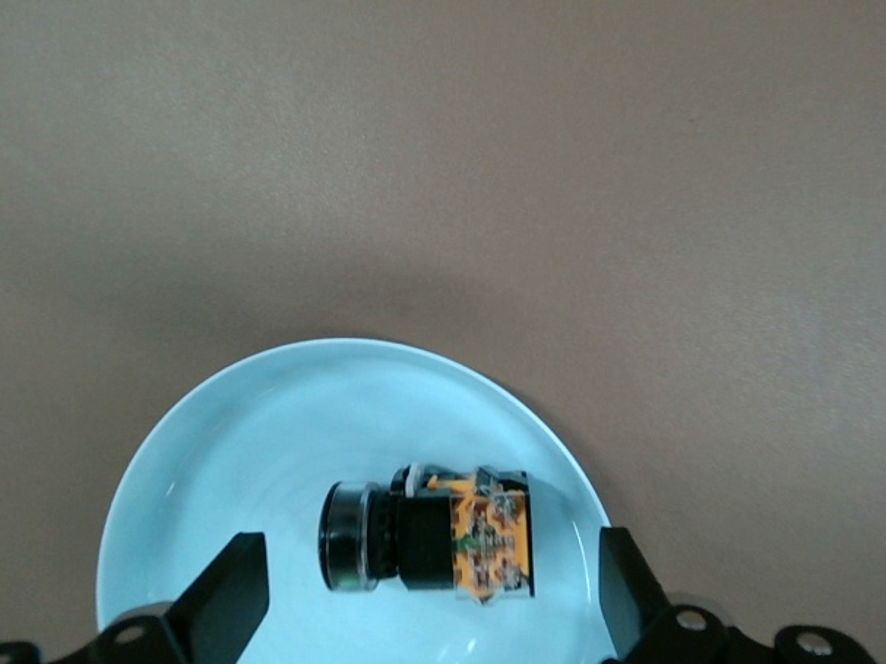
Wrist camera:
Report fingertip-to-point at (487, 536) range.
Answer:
about 2 cm
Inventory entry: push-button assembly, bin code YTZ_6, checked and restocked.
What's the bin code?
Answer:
YTZ_6
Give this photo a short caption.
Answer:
Electrical-looking part on a plate
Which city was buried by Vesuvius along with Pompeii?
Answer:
Herculaneum was also buried by the eruption of Vesuvius in AD 79.
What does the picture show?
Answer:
A black cylindrical component with a clear section showing orange parts lies on a pale blue plate on a brownish surface, with two black gripper fingers at the bottom edge.
